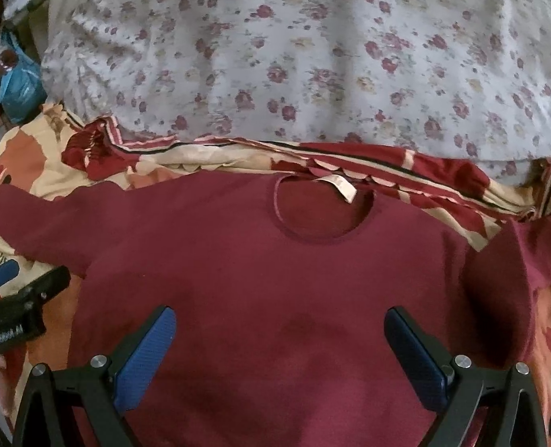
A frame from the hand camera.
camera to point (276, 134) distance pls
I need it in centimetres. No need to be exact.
32 centimetres
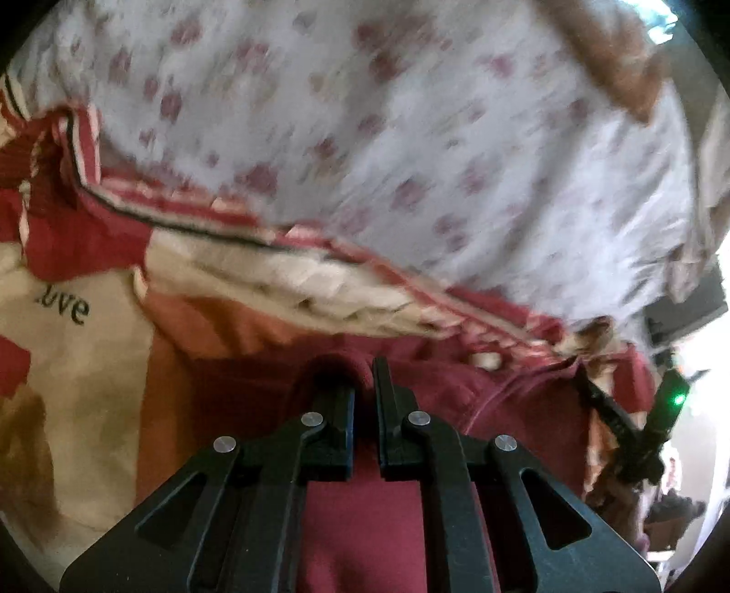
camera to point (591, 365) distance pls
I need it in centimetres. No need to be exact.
40 centimetres
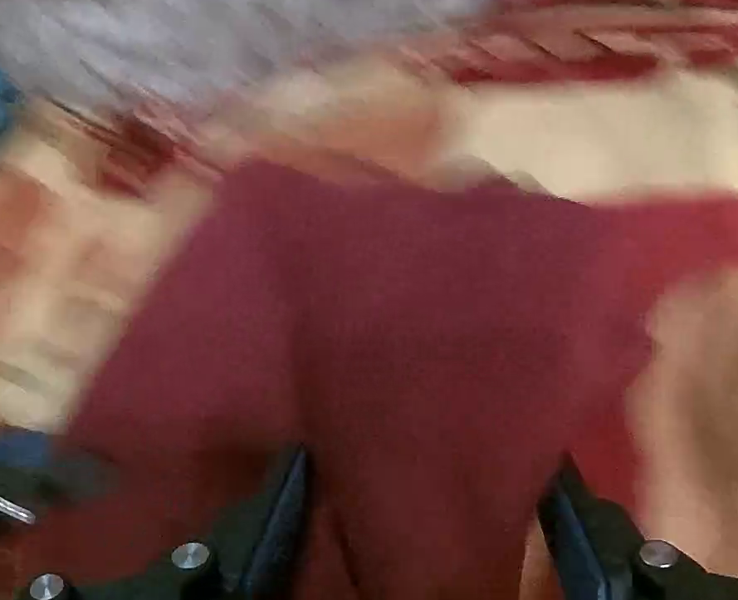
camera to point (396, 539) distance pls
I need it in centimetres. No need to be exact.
9 centimetres
